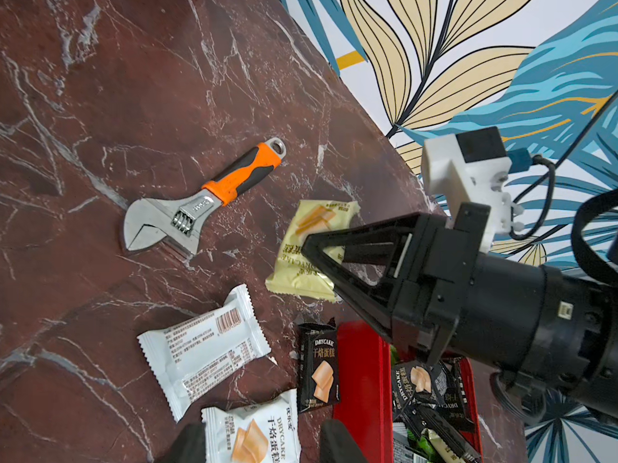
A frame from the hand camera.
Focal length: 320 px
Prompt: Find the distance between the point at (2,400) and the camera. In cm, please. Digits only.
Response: 13.9

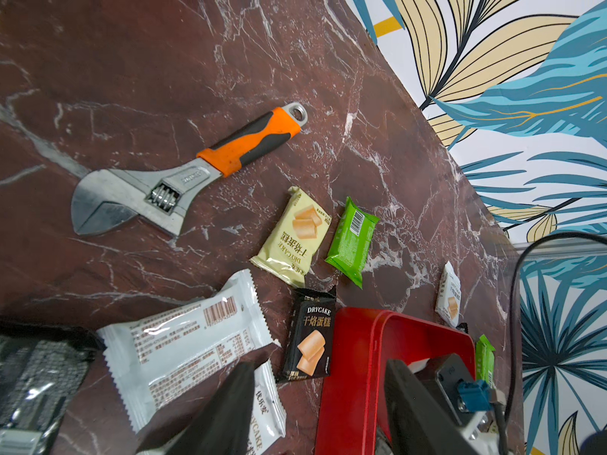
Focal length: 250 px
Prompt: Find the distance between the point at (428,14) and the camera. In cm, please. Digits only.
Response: 35.0

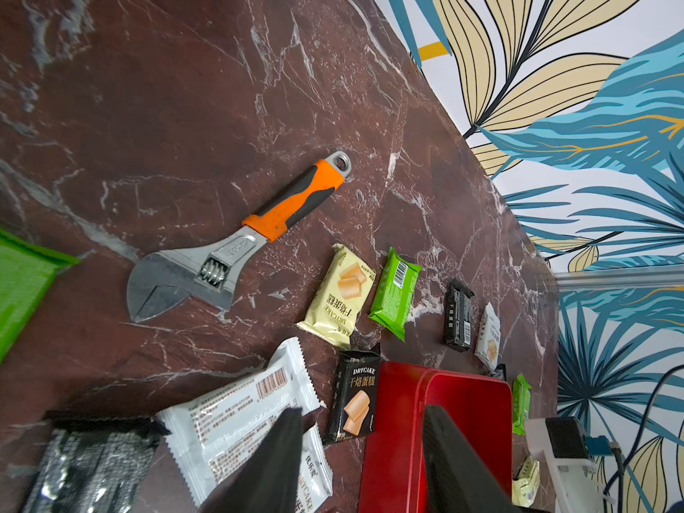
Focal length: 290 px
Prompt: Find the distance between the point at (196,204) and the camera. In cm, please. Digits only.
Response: 20.0

